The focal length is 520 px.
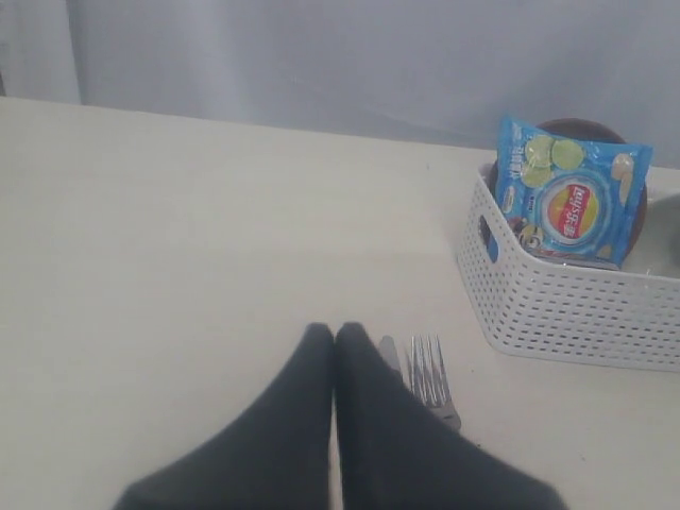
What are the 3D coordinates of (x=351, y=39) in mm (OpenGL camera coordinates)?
(18, 263, -722)

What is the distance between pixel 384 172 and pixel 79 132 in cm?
34.5

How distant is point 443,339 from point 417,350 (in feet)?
0.088

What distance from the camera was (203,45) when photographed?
0.714 meters

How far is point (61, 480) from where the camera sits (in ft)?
0.892

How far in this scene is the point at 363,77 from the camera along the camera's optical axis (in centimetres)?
74.9

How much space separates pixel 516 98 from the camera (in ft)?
2.548

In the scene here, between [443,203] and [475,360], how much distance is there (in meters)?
0.231

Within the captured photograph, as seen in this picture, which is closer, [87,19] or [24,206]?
[24,206]

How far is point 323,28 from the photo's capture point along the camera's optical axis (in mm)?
713

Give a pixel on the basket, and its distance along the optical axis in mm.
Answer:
(563, 308), 364 mm

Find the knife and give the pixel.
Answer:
(390, 356)

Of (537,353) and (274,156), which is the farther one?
(274,156)

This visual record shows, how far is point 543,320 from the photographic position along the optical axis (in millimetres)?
371

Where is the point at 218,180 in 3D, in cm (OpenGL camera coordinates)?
(-12.4, 5.3, -54.2)

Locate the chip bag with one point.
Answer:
[568, 202]

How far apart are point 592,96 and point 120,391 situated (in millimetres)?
742

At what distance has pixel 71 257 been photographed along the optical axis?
0.412 meters

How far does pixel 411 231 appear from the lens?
518 mm
